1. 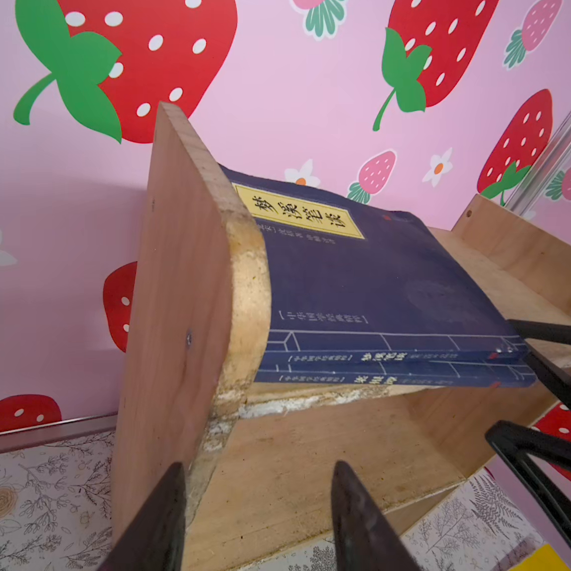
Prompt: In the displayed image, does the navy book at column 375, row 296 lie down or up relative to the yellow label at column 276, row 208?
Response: down

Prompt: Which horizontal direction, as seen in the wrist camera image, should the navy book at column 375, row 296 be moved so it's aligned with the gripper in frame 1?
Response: left

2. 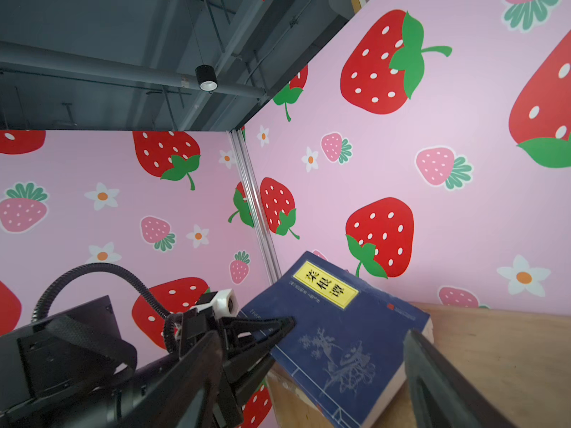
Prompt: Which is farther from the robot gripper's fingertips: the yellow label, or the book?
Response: the yellow label

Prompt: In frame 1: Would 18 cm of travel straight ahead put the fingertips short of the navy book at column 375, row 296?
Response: no

